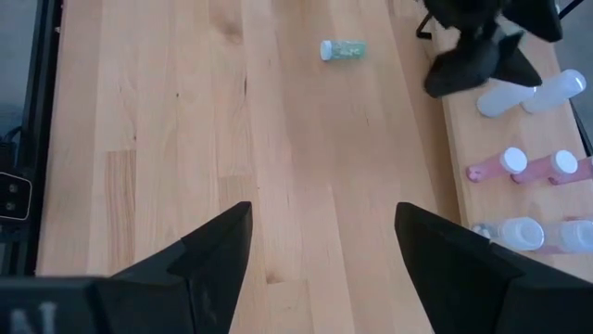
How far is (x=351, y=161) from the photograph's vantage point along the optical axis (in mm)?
403

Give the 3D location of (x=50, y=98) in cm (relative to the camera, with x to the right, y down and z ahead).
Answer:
(-30.2, -8.2, 36.5)

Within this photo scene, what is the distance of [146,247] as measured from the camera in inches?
13.17

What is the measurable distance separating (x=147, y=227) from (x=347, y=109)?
0.296 m

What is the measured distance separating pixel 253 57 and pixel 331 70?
0.372 ft

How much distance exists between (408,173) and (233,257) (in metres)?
0.368

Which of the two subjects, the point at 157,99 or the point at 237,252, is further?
the point at 157,99

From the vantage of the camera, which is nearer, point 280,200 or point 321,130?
point 280,200

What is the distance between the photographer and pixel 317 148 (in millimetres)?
401

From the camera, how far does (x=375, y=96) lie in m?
0.439

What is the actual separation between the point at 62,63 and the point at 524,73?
515mm

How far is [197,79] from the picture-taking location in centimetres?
40.2

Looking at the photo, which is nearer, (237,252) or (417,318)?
(237,252)

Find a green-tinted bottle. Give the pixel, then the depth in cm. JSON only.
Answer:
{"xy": [343, 49], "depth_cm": 43.8}

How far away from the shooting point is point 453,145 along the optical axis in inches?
15.29

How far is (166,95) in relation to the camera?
0.388 m

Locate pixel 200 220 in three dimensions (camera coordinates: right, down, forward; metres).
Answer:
(-0.113, 0.064, 0.352)

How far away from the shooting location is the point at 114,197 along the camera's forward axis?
1.128 feet
